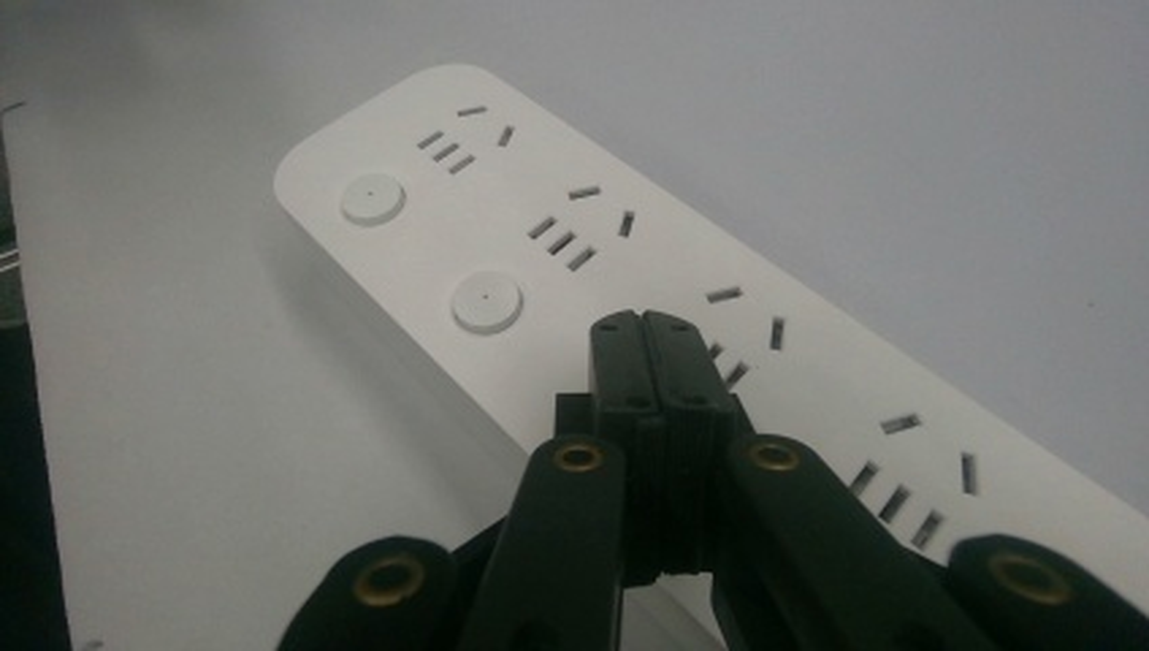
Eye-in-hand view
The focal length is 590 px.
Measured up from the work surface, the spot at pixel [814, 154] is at zero millimetres.
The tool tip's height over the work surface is thirty-nine millimetres.
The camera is one hundred forty millimetres above the work surface.
